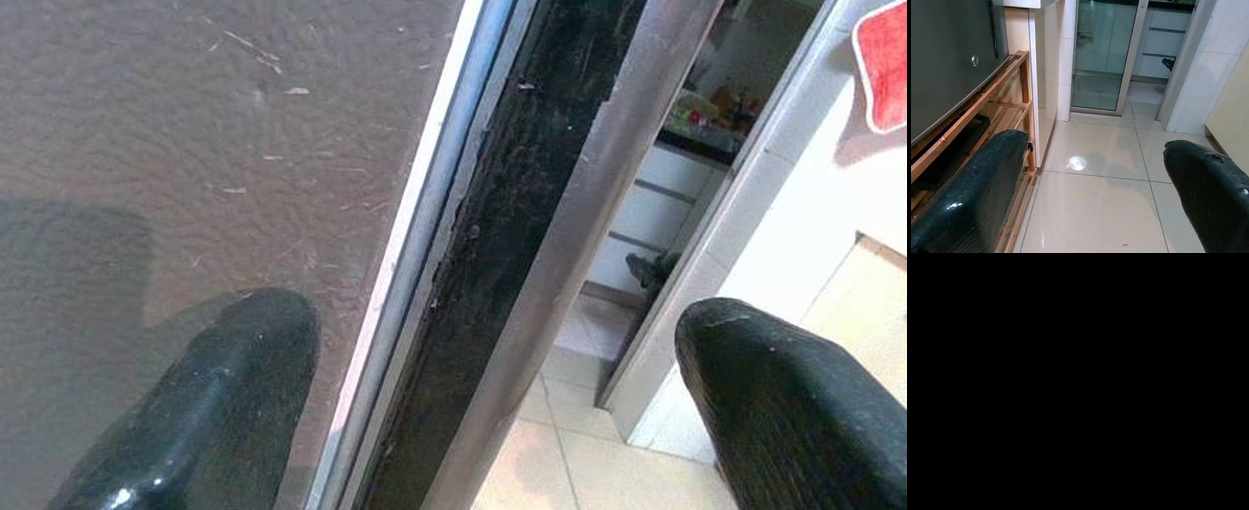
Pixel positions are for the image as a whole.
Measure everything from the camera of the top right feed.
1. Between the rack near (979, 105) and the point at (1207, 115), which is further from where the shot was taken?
the point at (1207, 115)
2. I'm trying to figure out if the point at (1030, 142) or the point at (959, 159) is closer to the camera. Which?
the point at (959, 159)
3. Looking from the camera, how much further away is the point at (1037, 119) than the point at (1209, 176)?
75.7 cm
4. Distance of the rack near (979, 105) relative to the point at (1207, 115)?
130.8 cm
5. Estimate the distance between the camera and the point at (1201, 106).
126.6 cm
